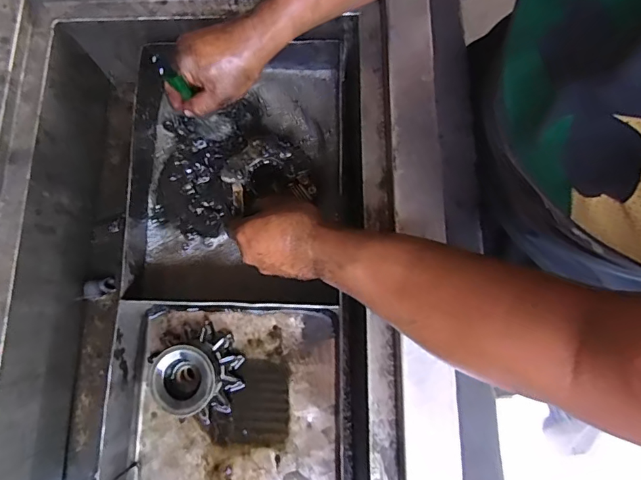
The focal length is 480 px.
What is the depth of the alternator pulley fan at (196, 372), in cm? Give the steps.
Opposite edges: (207, 321), (207, 424)
Actual size ≈ 13.3 cm
Size in pixels = 424 - 321 = 103 px
Distance from the camera = focal length * actual size / size in pixels = 480 * 13.3 / 103 = 62.0 cm
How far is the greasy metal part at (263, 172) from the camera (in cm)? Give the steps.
Opposite edges: (220, 173), (312, 173)
Actual size ≈ 11.9 cm
Size in pixels = 312 - 220 = 92 px
Distance from the camera = focal length * actual size / size in pixels = 480 * 11.9 / 92 = 62.1 cm
